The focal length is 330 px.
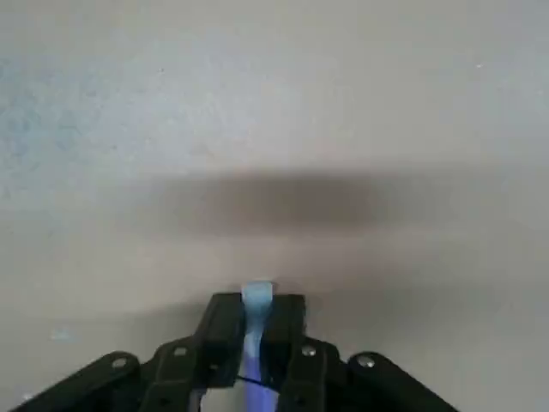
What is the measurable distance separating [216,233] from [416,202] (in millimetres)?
100

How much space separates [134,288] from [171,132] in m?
0.08

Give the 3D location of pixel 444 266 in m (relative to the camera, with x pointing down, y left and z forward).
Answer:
(0.029, -0.086, 0.169)

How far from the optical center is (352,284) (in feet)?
0.56

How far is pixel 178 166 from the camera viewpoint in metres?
0.16

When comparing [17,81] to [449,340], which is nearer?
[17,81]

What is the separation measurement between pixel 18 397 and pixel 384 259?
0.21 metres

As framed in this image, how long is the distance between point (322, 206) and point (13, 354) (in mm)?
180

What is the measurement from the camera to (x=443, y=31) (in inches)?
5.99

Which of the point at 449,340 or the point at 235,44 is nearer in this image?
the point at 235,44

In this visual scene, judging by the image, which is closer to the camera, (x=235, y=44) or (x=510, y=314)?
(x=235, y=44)

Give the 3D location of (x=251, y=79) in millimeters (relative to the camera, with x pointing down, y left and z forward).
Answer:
(-61, 12, 155)

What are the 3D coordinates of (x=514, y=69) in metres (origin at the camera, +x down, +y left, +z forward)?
(-0.066, -0.112, 0.155)

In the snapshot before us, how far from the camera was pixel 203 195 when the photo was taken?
16.3 centimetres

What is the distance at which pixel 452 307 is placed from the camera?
6.80 inches

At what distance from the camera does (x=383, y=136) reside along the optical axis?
159mm

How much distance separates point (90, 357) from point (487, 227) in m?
0.22

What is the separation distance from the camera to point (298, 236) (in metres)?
0.17

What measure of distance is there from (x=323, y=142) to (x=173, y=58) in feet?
0.26

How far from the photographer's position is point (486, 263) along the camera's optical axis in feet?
0.56

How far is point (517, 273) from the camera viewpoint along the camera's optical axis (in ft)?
0.56
